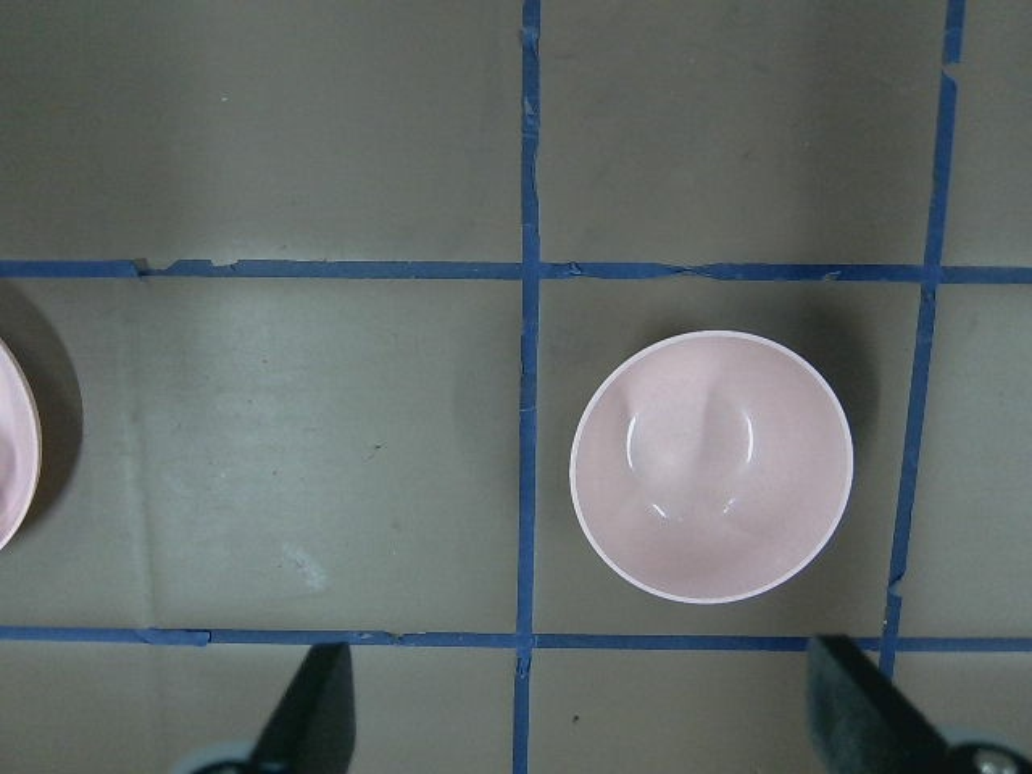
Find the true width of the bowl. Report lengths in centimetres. 15.0 cm
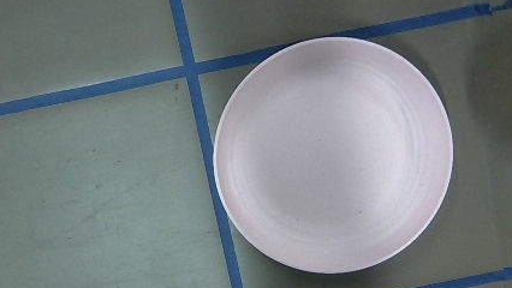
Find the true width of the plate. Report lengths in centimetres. 19.9 cm
